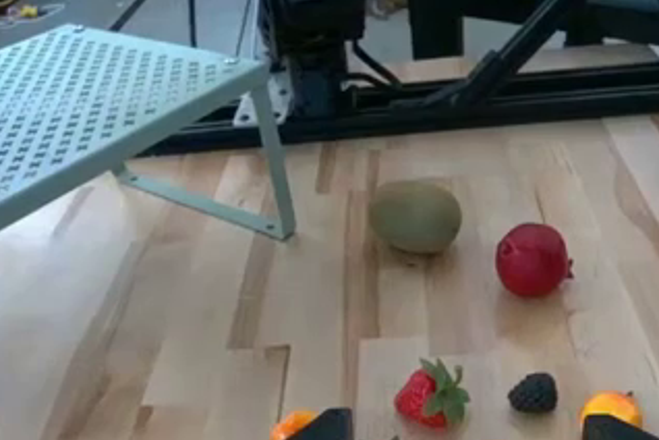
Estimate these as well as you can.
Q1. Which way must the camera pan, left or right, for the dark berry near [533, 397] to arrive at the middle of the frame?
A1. right

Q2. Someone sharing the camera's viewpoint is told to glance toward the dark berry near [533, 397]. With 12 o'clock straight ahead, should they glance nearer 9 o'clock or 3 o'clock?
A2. 3 o'clock

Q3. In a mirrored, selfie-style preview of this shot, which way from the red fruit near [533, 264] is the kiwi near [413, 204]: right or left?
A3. right

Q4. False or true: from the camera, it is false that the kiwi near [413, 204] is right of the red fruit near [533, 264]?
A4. true

